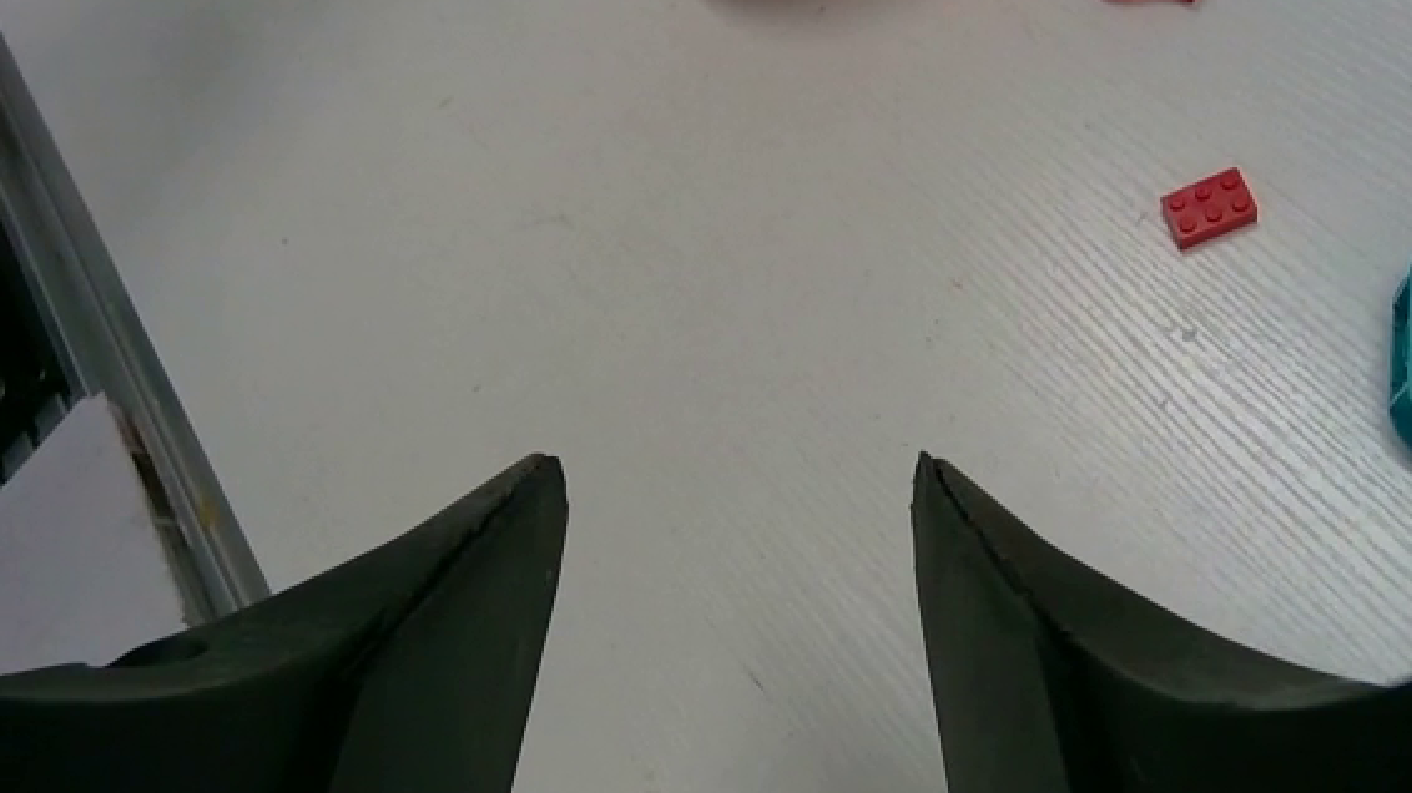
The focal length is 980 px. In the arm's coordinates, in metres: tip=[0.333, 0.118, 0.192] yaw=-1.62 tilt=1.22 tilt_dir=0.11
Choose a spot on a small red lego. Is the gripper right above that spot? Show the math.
Small red lego: at (1208, 208)
Where the gripper would land: (978, 579)
Error right in the picture ~ 0.079 m
Error up in the picture ~ 0.107 m
Picture right, in the arm's axes = (cos(yaw), sin(yaw)) = (cos(-1.62), sin(-1.62)) = (-0.049, -0.999)
Picture up, in the arm's axes = (-sin(yaw), cos(yaw)) = (0.999, -0.049)
Move = error right * picture right + error up * picture up = 0.079 * (-0.049, -0.999) + 0.107 * (0.999, -0.049) = (0.103, -0.084) m
Target = tip + move = (0.333, 0.118) + (0.103, -0.084) = (0.436, 0.034) m
Distance to move = sqrt(0.103**2 + (-0.084)**2) = 0.133 m
Lined up (within 0.02 m)? 0.133 >= 0.02, so no
